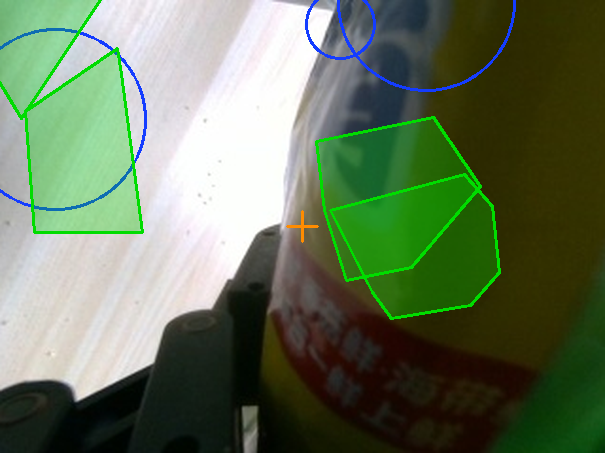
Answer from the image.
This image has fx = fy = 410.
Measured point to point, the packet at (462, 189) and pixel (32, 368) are 24.1 centimeters apart.
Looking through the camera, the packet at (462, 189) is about 4.8 centimeters away.
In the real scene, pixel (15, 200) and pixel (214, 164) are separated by 11.1 centimeters, point to point.
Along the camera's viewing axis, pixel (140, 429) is 5.7 centimeters out.
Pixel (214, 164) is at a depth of 26.4 centimeters.
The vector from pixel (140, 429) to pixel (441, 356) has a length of 4.2 centimeters.
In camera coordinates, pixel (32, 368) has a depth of 21.7 centimeters.
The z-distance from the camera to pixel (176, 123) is 22.8 centimeters.
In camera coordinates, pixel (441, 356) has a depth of 5.3 centimeters.
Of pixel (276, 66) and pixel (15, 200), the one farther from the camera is pixel (276, 66).
